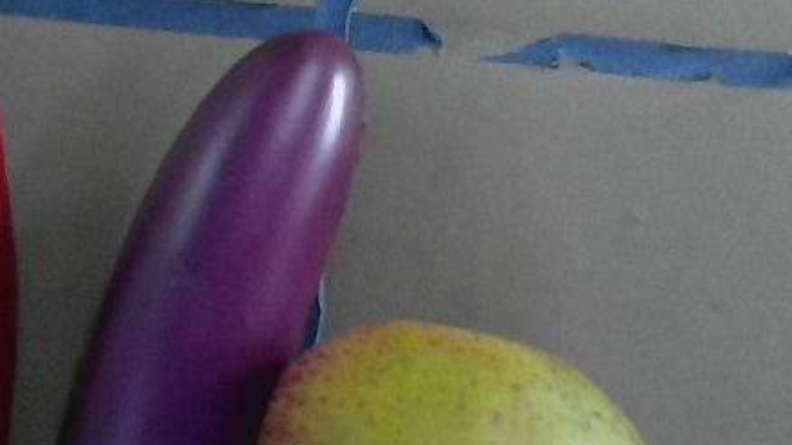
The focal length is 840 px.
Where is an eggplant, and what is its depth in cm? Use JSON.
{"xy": [210, 295], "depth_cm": 16.5}
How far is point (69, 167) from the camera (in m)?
0.207
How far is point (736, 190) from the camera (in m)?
0.216
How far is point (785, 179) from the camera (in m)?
0.218
